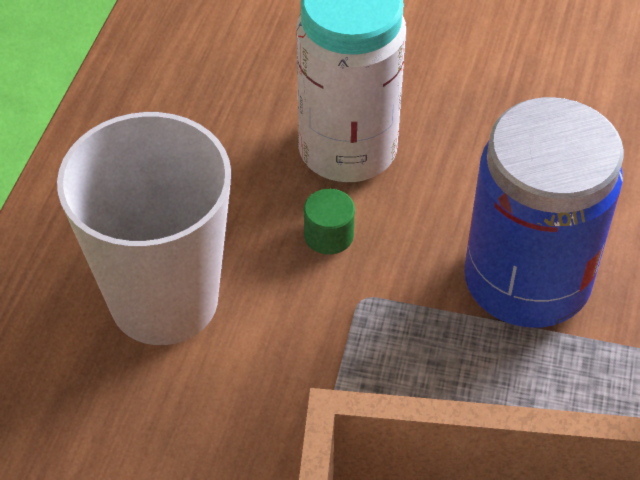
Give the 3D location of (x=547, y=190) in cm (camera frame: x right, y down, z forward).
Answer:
(11.0, -2.4, 65.3)

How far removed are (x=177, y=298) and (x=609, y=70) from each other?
33.8cm

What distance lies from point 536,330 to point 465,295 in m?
0.045

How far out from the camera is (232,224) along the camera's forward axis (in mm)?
791

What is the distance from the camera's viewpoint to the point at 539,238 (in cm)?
67.5

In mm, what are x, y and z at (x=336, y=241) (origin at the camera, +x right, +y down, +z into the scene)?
(9, 1, 767)

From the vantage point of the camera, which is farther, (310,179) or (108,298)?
(310,179)

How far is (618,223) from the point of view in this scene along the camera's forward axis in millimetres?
792

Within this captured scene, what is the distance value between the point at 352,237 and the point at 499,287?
100 mm

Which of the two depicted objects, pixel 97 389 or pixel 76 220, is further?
pixel 97 389

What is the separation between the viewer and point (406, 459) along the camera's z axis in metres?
0.602

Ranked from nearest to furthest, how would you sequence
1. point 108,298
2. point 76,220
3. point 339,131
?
point 76,220
point 108,298
point 339,131

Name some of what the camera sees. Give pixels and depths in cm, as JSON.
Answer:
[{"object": "jar", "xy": [349, 86], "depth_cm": 73.6}]

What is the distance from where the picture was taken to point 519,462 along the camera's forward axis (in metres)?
0.594

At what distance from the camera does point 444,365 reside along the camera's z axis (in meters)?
0.731

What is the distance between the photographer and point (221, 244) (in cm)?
69.8

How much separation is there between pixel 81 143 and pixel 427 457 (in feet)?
0.782

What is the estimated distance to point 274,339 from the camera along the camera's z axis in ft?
2.437
